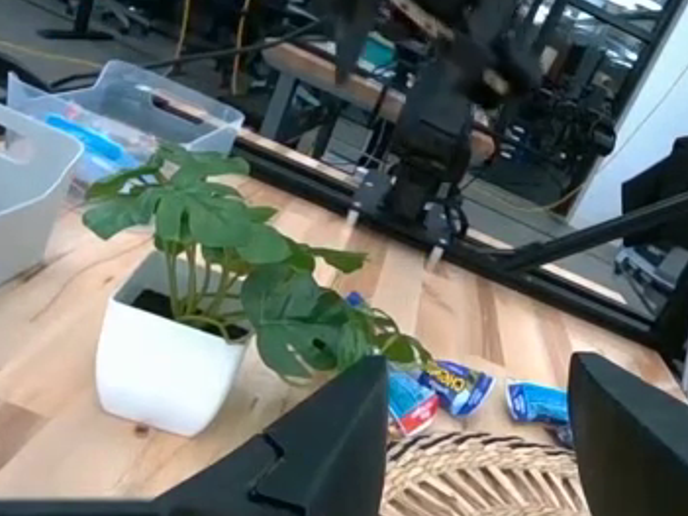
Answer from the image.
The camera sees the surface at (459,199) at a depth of 78.1 cm.
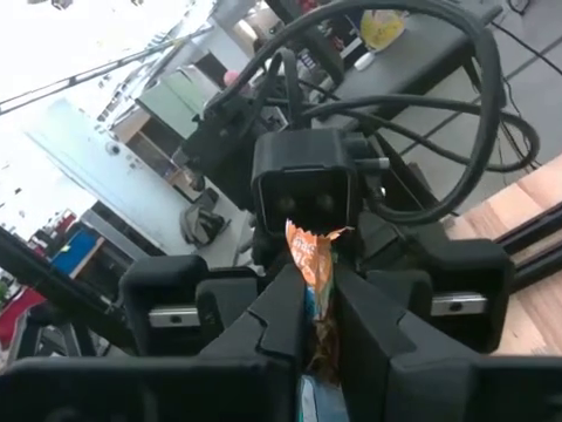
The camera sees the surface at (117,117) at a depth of 407.0 cm.
